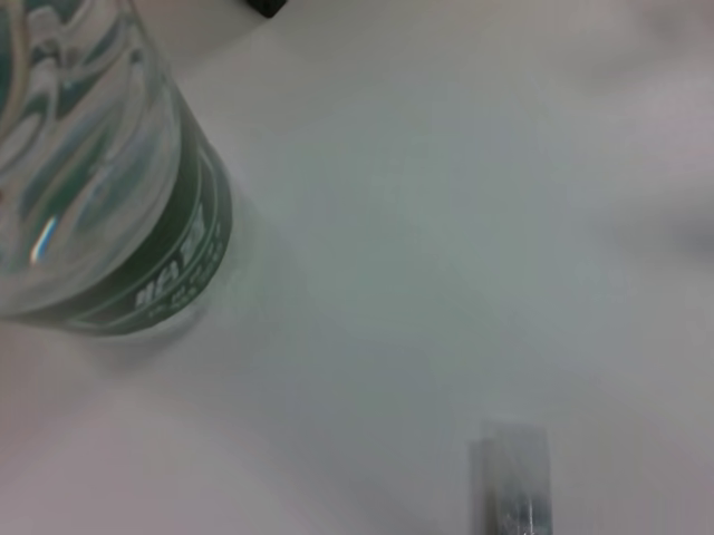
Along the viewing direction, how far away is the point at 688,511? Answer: About 18.5 cm from the camera.
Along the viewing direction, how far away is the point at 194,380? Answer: About 19.1 cm from the camera.
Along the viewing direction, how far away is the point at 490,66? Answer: About 20.5 cm from the camera.
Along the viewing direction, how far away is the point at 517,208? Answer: About 19.8 cm from the camera.
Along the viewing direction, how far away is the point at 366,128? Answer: About 20.2 cm from the camera.
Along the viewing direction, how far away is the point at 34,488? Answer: About 18.6 cm from the camera.
